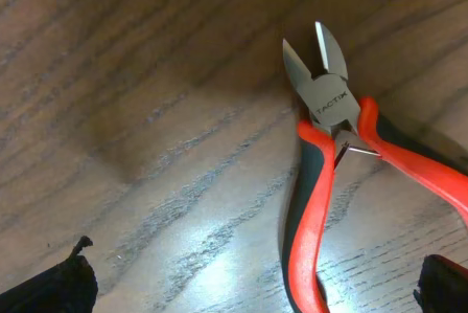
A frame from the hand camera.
If a plan requires the dark tool handle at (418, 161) to be left of the gripper in the camera view, is that requirement met?
Answer: No.
Suppose the image were accidentally flipped top-to-bottom. On which side of centre would the dark tool handle then be, right or left?
Answer: Right.
